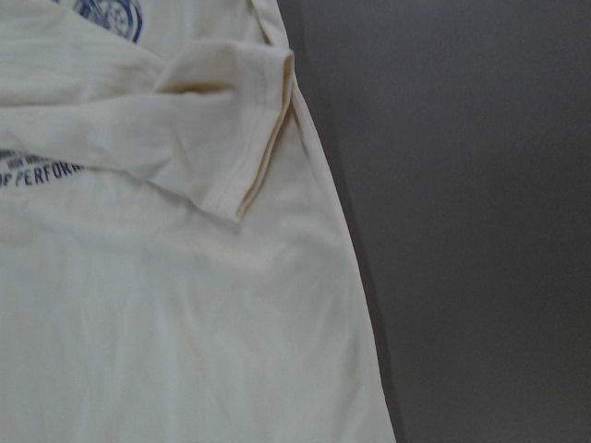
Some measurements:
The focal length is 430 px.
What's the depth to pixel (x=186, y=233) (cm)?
~24.8 cm.

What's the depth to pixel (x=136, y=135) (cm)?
~23.7 cm.

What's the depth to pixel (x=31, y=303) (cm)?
~26.9 cm.

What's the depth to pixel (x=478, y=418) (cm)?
~21.5 cm.

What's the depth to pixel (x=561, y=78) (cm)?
~21.1 cm.

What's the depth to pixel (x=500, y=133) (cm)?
~21.6 cm.

